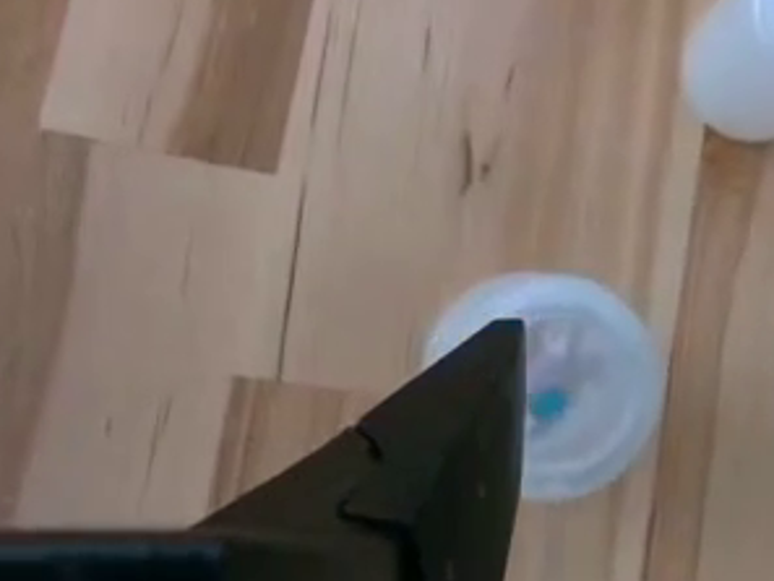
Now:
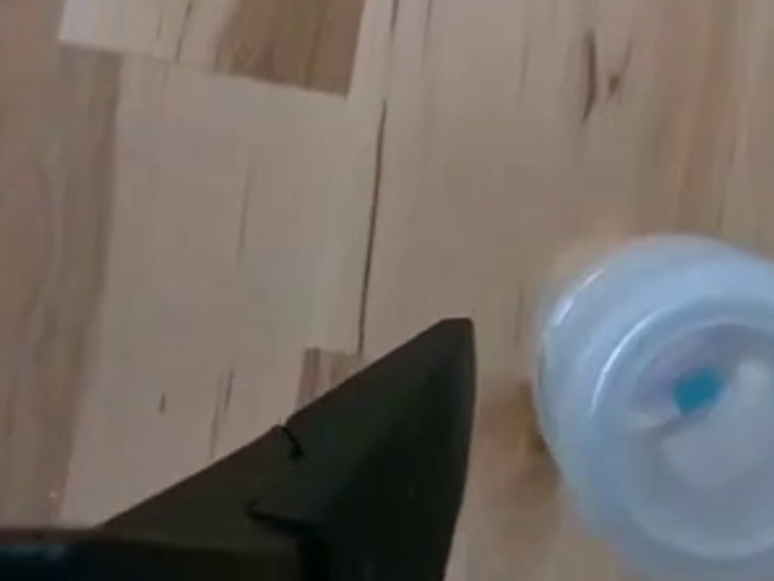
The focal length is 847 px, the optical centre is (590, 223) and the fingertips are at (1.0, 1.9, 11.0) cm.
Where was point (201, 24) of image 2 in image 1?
[159, 118]
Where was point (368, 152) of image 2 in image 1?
[290, 220]
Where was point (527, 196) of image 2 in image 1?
[417, 256]
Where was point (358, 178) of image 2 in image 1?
[281, 240]
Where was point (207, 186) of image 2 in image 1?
[157, 245]
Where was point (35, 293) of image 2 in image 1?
[1, 334]
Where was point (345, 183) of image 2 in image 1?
[270, 244]
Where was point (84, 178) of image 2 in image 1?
[53, 238]
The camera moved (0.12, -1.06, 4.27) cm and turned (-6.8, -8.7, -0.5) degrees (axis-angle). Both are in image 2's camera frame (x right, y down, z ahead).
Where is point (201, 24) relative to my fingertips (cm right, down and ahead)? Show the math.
Same point in image 1: (159, 118)
Lens distortion: small
Without the rotation = (159, 118) rotated by (6.8, 8.7, 0.5) degrees = (305, 21)
Parallax in x = 305 - 201 = 104 px
Pixels from centre = 305 - 590 = -285 px
Depth = (focal length * move right - pixels from centre * move ahead) / parallax = (847 * 0.12 - (-285) * 4.27) / 104 = (101.64 - (-1216.95)) / 104 = 1318.59 / 104 = 12.7 cm
Right of the camera = (x - centre x) * depth / focal length = (201 - 590) * 12.7 / 847 = -5.8 cm
Down from the camera = (y - centre y) * depth / focal length = (24 - 223) * 12.7 / 847 = -3.0 cm
Offset = (right, down, depth) - fingertips = (-5.8, -3.0, 12.7) - (1.0, 1.9, 11.0) = (-6.8, -4.9, 1.7) cm
Between the fingers? no
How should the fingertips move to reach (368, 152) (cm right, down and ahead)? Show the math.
Same point in image 1: (290, 220)
Lens distortion: small
Without the rotation = (290, 220) rotated by (6.8, 8.7, 0.5) degrees = (427, 119)
Parallax in x = 427 - 368 = 59 px
Pixels from centre = 427 - 590 = -163 px
Depth = (focal length * move right - pixels from centre * move ahead) / parallax = (847 * 0.12 - (-163) * 4.27) / 59 = (101.64 - (-696.01)) / 59 = 797.65 / 59 = 13.5 cm
Right of the camera = (x - centre x) * depth / focal length = (368 - 590) * 13.5 / 847 = -3.5 cm
Down from the camera = (y - centre y) * depth / focal length = (152 - 223) * 13.5 / 847 = -1.1 cm
Offset = (right, down, depth) - fingertips = (-3.5, -1.1, 13.5) - (1.0, 1.9, 11.0) = (-4.5, -3.0, 2.5) cm
Between the fingers? no
